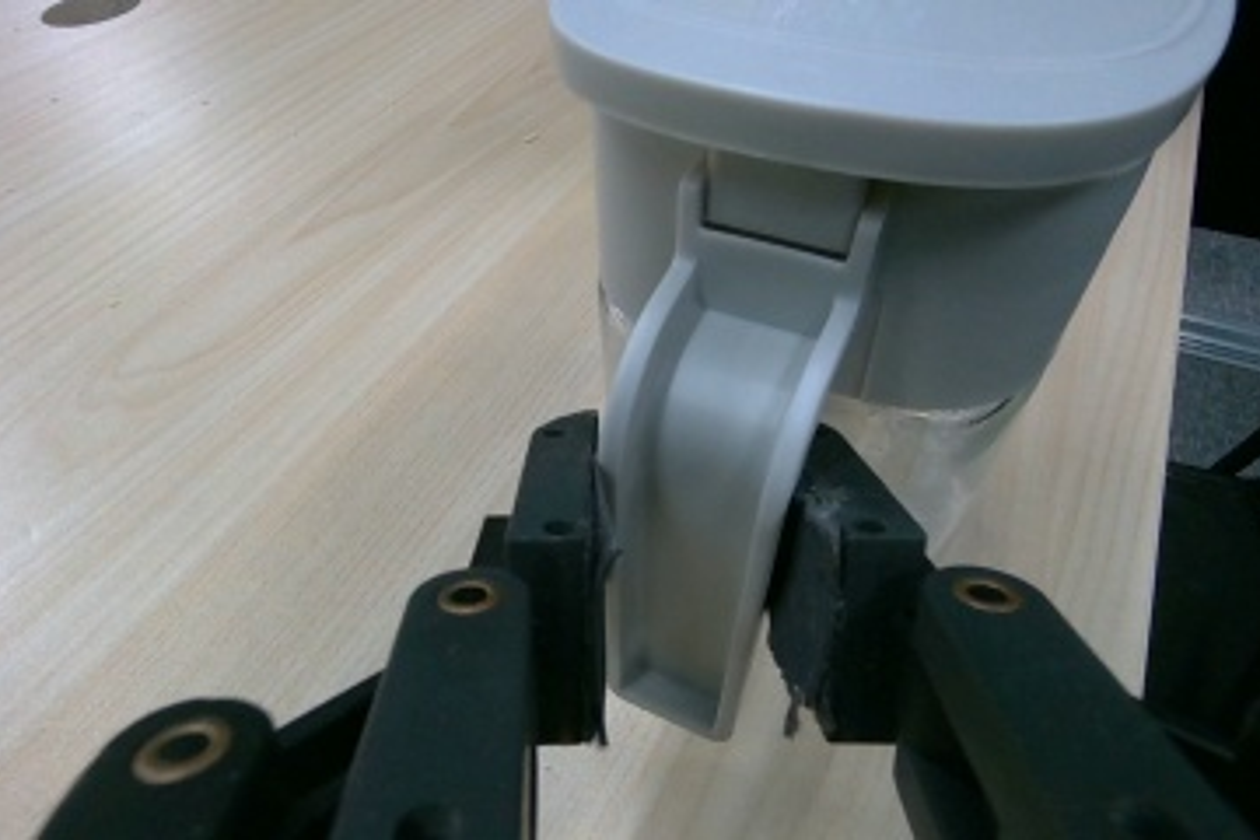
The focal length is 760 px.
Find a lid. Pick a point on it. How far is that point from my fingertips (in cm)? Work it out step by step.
Where the fingertips would meet: pixel (688, 463), depth ≈ 11.2 cm
Lid: pixel (932, 92), depth ≈ 6.3 cm
Forward = object depth − fingertip depth = 6.3 − 11.2 = -4.9 cm
Right of the fingertips ≈ 1.6 cm
Down from the fingertips ≈ -3.4 cm
Straight-line distance = √(forward² + right² + down²) = √((-4.9)² + 1.6² + (-3.4)²) = 6.2 cm
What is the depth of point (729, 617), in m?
0.089
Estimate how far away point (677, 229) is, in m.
0.083
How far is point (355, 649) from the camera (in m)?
0.157
